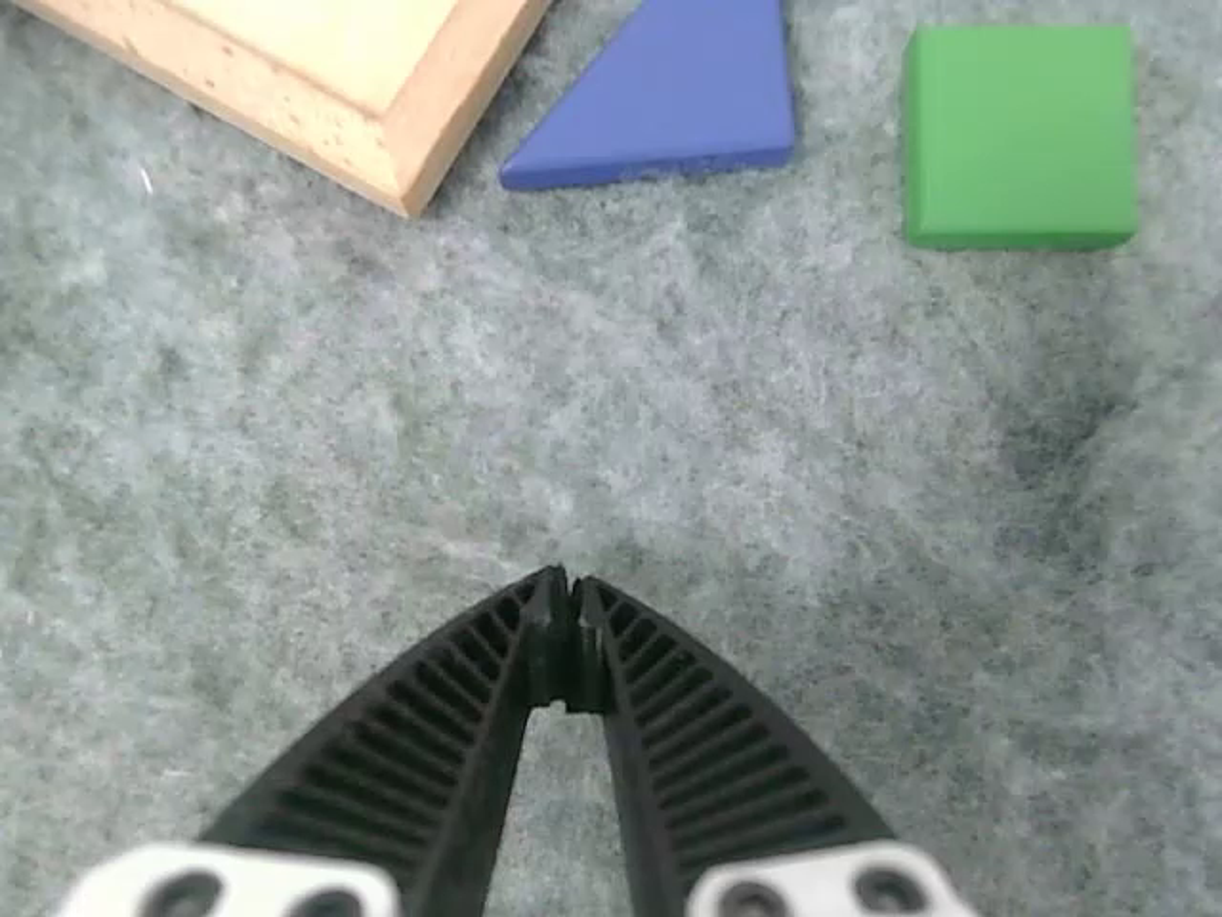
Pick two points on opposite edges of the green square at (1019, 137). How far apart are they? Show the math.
Actual size ~ 3.7 cm
Edge pixels: (905, 137), (1133, 137)
Size in pixels = 1133 - 905 = 228 px
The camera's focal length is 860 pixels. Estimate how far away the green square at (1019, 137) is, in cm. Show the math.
Distance from the camera = focal length * actual size / size in pixels = 860 * 3.7 / 228 = 14.0 cm
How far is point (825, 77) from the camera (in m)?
0.148
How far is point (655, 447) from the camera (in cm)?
14.2
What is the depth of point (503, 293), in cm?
14.3
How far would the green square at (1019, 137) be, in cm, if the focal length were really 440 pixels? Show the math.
Distance from the camera = focal length * actual size / size in pixels = 440 * 3.7 / 228 = 7.1 cm
